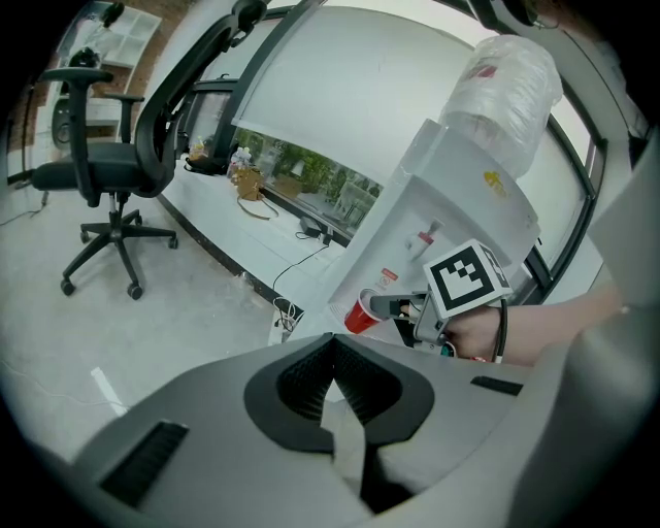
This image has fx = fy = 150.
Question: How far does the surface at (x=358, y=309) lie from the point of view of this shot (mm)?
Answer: 273 millimeters

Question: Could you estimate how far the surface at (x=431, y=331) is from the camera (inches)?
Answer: 5.3 inches

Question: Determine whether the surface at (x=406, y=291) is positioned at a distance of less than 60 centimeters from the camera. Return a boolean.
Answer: true

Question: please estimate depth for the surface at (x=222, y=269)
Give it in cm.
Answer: 79.3 centimeters

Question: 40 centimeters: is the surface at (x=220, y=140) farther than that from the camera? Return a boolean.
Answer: true

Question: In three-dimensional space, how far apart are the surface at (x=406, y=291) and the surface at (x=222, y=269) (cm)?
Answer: 92.7 centimeters

